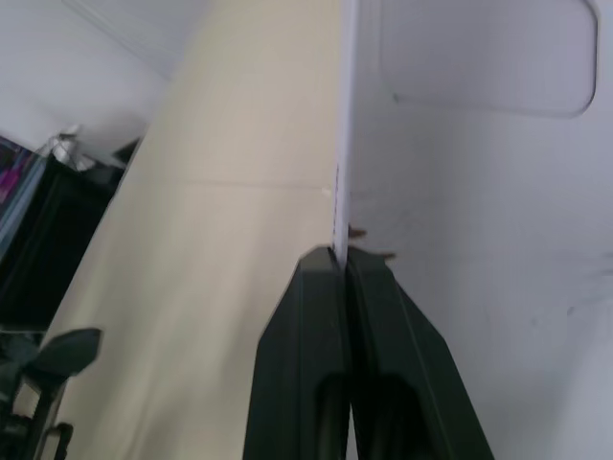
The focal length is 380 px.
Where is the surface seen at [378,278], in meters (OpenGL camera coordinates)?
(0.015, -0.009, -0.074)

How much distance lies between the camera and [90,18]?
2.771 ft

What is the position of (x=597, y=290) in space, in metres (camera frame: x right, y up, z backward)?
(0.102, -0.021, -0.130)

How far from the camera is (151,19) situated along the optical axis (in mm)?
867

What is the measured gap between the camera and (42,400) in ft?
0.72

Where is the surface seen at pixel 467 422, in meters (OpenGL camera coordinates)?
(0.025, -0.029, -0.057)

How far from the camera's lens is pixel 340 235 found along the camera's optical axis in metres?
0.09

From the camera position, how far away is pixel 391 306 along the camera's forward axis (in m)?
0.07

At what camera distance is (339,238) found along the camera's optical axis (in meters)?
0.09

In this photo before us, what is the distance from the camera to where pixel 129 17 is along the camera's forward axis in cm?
85.6

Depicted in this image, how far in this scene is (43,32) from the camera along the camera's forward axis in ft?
2.77

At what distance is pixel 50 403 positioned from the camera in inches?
8.77
